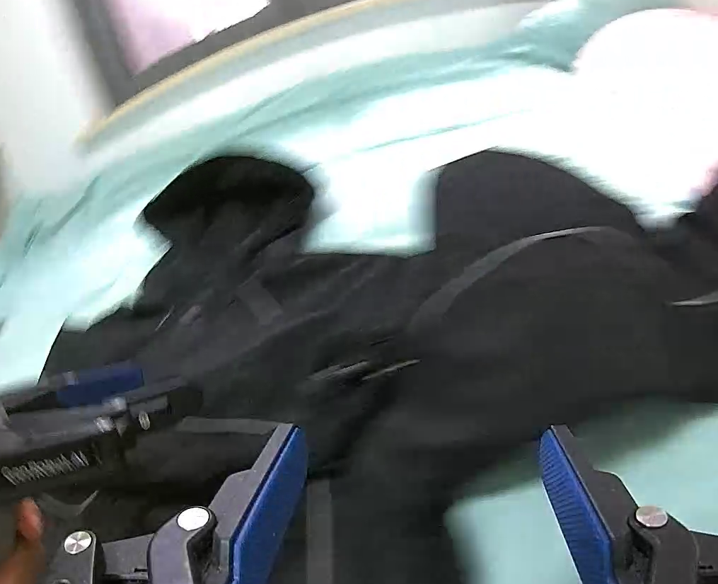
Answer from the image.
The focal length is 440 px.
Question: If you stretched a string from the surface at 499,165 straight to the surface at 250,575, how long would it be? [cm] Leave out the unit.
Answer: 29.5

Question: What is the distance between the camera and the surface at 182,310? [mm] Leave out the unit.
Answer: 481

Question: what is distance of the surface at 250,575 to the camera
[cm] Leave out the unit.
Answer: 6.7

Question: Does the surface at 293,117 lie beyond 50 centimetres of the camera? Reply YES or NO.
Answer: YES

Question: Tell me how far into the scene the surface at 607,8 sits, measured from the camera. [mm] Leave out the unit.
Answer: 593

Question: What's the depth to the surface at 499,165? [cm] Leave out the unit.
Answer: 29.4

